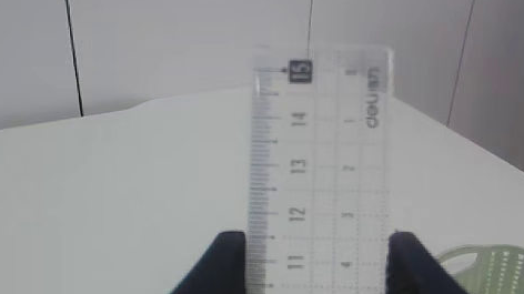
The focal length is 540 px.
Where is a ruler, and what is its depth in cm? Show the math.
Position in the image: (319, 193)
Endpoints: (248, 229), (389, 230)
Span in pixels = √((389 - 248)² + (230 - 229)²) = 141 px
Actual span ≈ 3.0 cm
Distance from the camera = focal length × actual span / span in pixels = 540 × 3.0 / 141 = 11.5 cm
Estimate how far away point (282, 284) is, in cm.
11.5
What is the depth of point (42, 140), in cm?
75.5
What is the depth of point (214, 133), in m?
0.802
